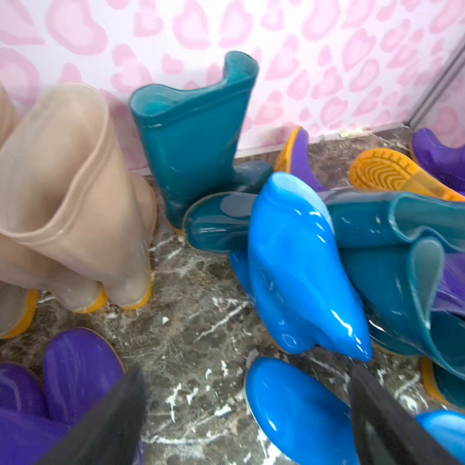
(1) Would lining up on the shiny purple rubber rain boot at column 7, row 386 mean heading right?
Solution: No.
(2) Project the fingertip-to-teal boot at column 188, row 123 vector onto the approach axis: how long is it? Reply in plain English.
Solution: I'd say 0.242 m.
(3) Before approaching the beige boot at column 64, row 142, how far must I move horizontally and vertically to be lined up? Reply in plain English.
Solution: Just 0.187 m to the left and 0.044 m up.
(4) my fingertips and the bright blue boot at column 306, row 299, less than 0.1 m apart?
Solution: No.
(5) Along the gripper's pointing direction, how far is the fingertip plane from the shiny purple rubber rain boot at column 7, row 386? Reply in plain English.
Solution: Around 0.143 m to go.
(6) i need the depth for the beige boot at column 64, row 142
Reply in plain English.
Solution: It's 0.269 m away.
(7) In the wrist camera image, what side-to-side and up-down translation aligns the tool tip with the teal boot at column 188, row 123? Reply in plain English.
Solution: Just 0.063 m to the left and 0.059 m up.
